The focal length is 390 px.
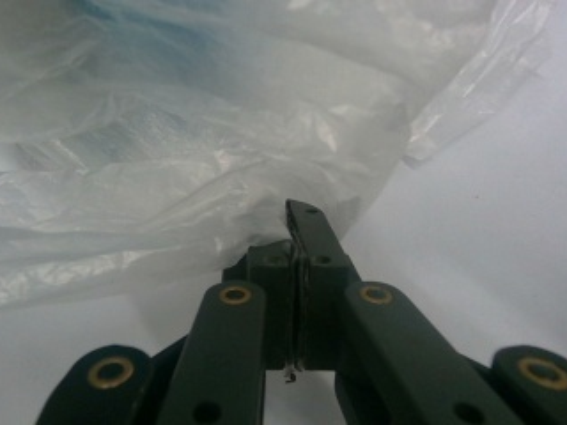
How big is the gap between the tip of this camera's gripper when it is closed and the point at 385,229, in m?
0.032

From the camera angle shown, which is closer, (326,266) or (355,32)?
(326,266)

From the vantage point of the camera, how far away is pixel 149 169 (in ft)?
0.344

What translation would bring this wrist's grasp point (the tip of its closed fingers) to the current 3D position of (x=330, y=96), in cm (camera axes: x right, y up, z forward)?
(1.6, 4.3, 1.0)

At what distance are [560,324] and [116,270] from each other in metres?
0.113

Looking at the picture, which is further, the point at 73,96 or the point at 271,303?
the point at 73,96

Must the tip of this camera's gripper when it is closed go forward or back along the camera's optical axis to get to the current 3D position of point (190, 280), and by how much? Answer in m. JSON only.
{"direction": "back", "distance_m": 0.021}

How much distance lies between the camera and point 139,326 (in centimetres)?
10.3

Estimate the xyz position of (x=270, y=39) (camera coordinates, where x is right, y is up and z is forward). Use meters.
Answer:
(-0.005, 0.061, 0.137)

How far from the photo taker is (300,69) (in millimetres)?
129

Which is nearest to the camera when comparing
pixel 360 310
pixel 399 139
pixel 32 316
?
pixel 360 310

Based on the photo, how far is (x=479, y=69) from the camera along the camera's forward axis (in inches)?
5.35

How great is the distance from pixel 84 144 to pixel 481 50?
5.40 inches

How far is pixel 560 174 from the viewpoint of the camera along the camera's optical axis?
12.7 cm

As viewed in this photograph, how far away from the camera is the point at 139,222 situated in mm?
96

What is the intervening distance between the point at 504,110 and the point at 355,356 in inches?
4.53

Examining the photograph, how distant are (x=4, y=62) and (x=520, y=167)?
0.187 m

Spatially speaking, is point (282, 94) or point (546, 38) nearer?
point (282, 94)

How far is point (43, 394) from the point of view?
9.5 cm

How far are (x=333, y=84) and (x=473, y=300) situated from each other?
0.076 m

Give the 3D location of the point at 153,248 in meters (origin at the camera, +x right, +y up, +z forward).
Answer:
(-0.032, -0.009, 0.093)

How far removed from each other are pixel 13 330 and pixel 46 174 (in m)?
0.045

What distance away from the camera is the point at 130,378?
0.172ft

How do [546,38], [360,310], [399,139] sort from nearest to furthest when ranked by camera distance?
[360,310]
[399,139]
[546,38]

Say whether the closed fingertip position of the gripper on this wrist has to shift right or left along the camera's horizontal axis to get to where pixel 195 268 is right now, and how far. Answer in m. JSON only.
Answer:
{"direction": "left", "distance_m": 0.020}

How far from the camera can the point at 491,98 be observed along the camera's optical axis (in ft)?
0.459

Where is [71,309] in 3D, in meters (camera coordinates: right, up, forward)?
(-0.054, -0.024, 0.093)
